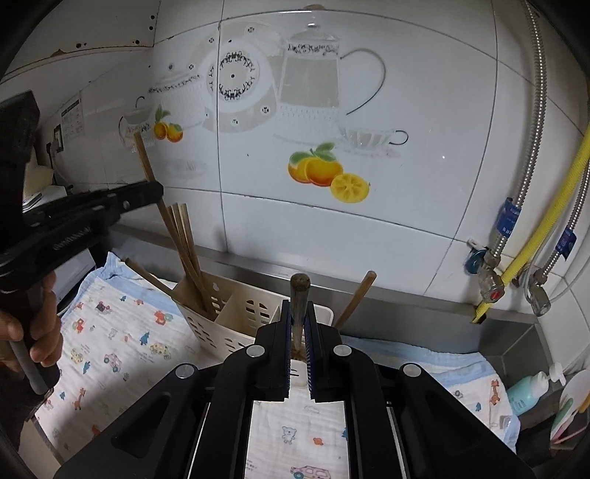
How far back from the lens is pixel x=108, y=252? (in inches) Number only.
17.8
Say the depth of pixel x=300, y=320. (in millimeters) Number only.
118
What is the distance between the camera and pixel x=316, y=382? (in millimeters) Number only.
68
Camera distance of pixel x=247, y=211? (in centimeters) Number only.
31.6
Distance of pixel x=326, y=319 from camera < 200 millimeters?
No.
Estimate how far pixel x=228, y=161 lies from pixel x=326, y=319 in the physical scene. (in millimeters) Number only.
236
